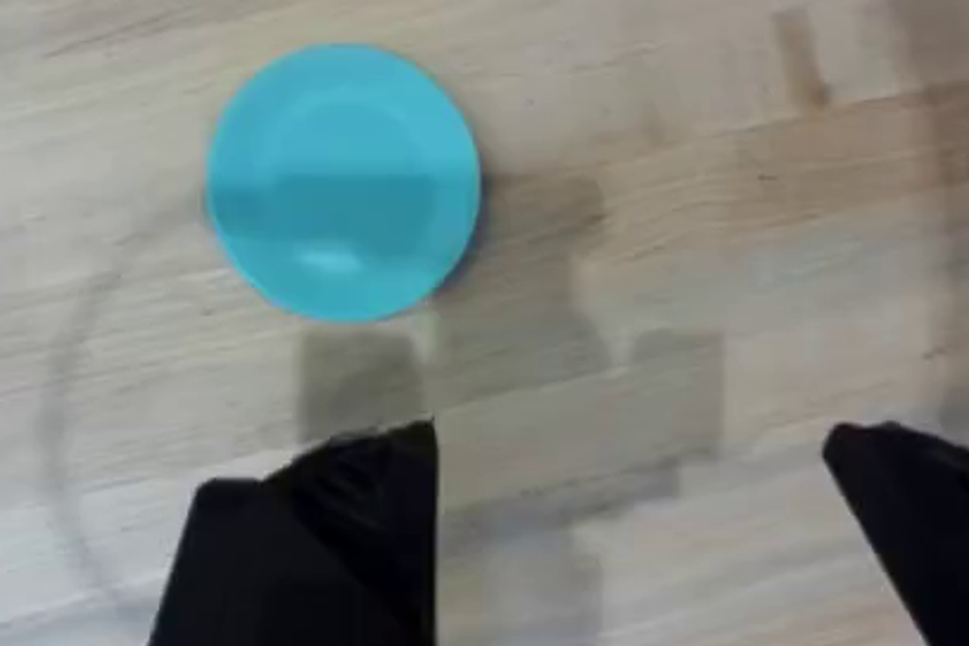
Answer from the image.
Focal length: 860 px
<question>How wide is the teal plate, for grasping purposes? No need to be exact.</question>
<answer>12 cm</answer>
<question>What distance separates the teal plate from the camera? No need to be exact.</question>
<answer>37 cm</answer>
